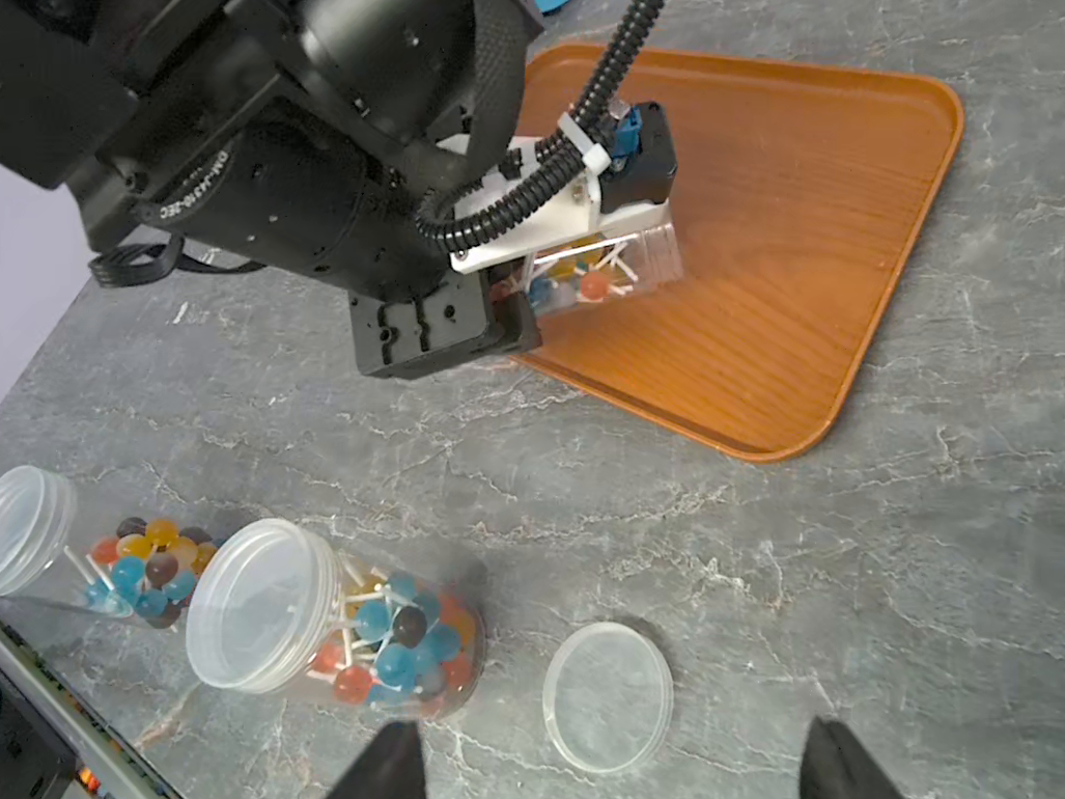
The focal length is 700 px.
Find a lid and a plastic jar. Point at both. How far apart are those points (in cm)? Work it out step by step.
Lid: pixel (611, 670), depth ~ 30.7 cm
Plastic jar: pixel (327, 628), depth ~ 24.8 cm
Gap across the image ~ 10.9 cm
Depth gap = 30.7 - 24.8 = 5.9 cm
Straight-line distance = sqrt(gap across the image**2 + depth gap**2) = sqrt(10.9**2 + 5.9**2) = 12.4 cm
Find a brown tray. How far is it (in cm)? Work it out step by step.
Location: (811, 152)
Opposite edges: (659, 423), (812, 65)
Apparent size = sqrt((812 - 659)**2 + (423 - 65)**2) = 389 px
Actual size ~ 22.1 cm
Distance = focal length * actual size / apparent size = 700 * 22.1 / 389 = 39.8 cm
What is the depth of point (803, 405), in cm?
32.6
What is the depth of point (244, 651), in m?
0.242
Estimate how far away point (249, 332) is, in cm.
51.7
